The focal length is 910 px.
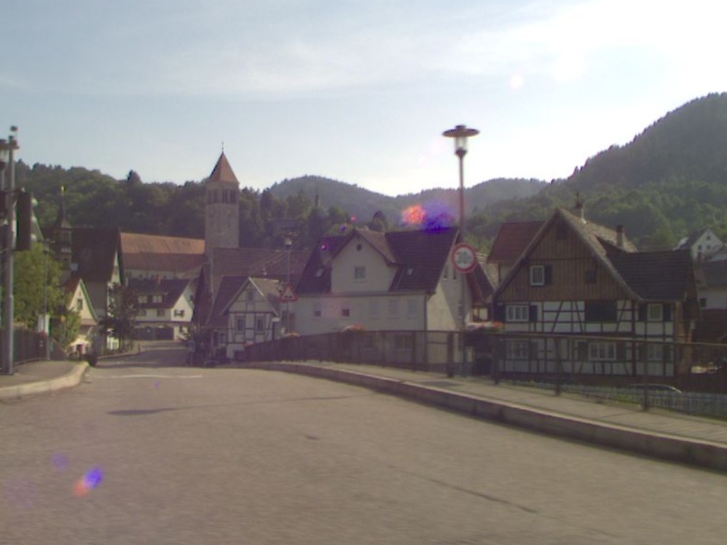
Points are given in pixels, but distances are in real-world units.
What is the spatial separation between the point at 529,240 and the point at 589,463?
2351 inches

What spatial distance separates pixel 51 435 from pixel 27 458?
1866 millimetres

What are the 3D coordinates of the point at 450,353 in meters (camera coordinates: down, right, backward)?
(1.59, 1.72, -18.83)

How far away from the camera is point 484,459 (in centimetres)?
938

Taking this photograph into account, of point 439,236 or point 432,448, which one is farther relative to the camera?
point 439,236

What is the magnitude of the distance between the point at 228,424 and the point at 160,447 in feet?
7.44

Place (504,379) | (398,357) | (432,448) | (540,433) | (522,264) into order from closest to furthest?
1. (432,448)
2. (540,433)
3. (504,379)
4. (398,357)
5. (522,264)

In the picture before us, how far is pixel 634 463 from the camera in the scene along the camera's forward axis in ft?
31.6

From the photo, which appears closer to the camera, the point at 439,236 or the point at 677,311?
the point at 677,311

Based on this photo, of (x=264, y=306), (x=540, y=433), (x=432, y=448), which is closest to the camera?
(x=432, y=448)

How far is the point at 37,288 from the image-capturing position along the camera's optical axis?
56366 millimetres

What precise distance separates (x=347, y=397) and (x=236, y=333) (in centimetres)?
6158

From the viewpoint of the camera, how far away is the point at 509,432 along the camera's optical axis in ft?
38.9

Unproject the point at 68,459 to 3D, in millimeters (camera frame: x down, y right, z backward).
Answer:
(1796, -2938, -8745)

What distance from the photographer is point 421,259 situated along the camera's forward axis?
72998 millimetres

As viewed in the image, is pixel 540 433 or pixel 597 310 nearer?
pixel 540 433

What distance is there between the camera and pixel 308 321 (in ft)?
248

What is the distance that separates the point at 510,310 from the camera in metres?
65.9

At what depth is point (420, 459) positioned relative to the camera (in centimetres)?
926

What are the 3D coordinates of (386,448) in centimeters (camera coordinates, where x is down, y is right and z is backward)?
(184, 23, -996)

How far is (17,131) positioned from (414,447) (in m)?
11.6

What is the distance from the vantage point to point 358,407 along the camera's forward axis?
14.6 m

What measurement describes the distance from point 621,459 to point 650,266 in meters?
55.7
